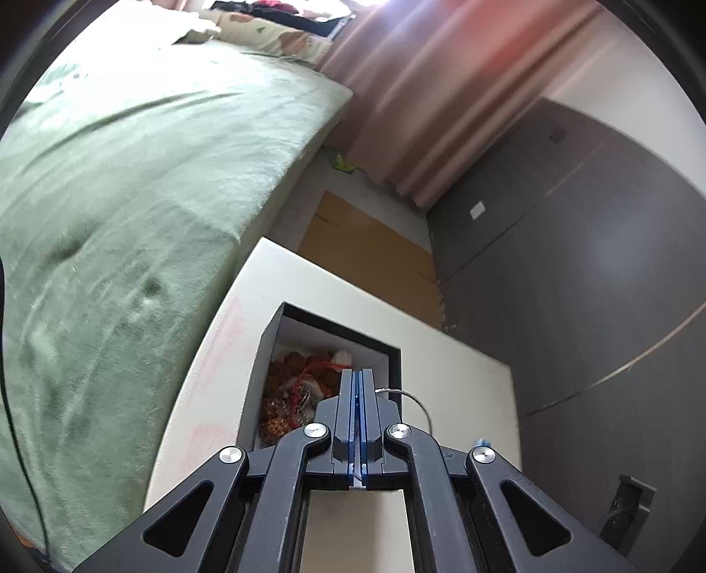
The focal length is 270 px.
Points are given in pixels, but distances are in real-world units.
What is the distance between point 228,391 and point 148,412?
66 mm

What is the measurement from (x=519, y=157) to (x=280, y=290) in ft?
4.569

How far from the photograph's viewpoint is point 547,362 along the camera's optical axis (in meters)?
0.632

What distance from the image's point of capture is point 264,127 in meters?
0.425

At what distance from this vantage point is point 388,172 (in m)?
1.416

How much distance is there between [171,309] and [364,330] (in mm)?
191

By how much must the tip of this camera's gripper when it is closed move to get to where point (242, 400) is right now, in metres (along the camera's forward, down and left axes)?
(0.052, 0.035, 0.084)

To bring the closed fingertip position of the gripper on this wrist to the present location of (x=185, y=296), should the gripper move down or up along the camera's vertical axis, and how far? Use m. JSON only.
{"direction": "up", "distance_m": 0.044}

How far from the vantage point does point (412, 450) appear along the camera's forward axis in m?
0.070

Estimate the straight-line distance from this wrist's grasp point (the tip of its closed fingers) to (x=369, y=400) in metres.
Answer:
0.032

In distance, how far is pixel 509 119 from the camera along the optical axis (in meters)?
1.062

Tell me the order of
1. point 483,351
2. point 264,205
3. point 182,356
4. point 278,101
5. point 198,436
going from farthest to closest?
point 483,351
point 278,101
point 264,205
point 182,356
point 198,436

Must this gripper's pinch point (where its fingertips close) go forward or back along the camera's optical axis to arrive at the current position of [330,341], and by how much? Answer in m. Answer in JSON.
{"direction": "forward", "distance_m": 0.078}

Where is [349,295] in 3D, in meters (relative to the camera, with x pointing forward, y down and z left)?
(0.303, -0.012, 0.006)

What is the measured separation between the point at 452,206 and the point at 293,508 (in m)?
1.630

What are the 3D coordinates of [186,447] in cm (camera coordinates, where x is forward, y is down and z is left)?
(14.0, 9.5, 11.4)

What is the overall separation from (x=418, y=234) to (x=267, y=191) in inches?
49.65

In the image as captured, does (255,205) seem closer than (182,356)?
No

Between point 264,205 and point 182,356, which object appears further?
point 264,205

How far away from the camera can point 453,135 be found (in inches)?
46.90

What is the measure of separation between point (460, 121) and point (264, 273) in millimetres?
1447

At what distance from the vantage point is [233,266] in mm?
268

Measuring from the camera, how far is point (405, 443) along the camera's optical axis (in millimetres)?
73

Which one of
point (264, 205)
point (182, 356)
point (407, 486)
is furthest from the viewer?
point (264, 205)

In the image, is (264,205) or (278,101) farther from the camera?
(278,101)

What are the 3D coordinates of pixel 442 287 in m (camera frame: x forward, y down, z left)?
(1.252, -0.091, -0.417)

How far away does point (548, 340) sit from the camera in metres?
0.658
